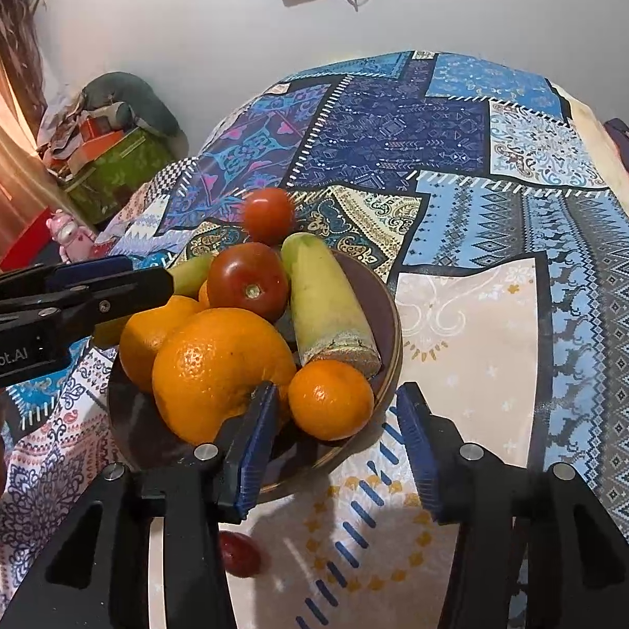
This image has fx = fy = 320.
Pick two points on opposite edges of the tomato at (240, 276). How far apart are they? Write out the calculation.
Real size ≈ 4.6 cm
Edge pixels: (209, 269), (289, 289)
Apparent size = √((289 − 209)² + (289 − 269)²) = 82 px
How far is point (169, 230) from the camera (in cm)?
36.3
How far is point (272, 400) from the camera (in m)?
0.106
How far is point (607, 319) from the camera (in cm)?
11.2
